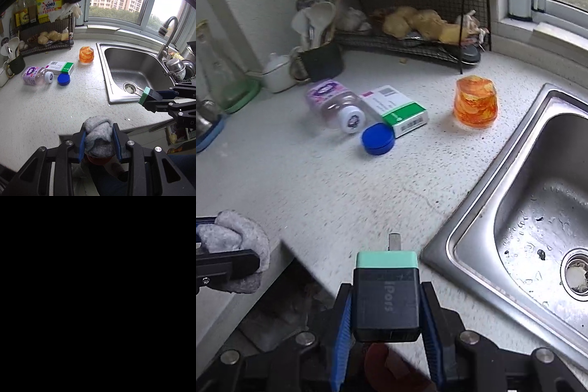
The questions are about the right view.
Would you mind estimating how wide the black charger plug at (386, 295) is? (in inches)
~1.1 inches
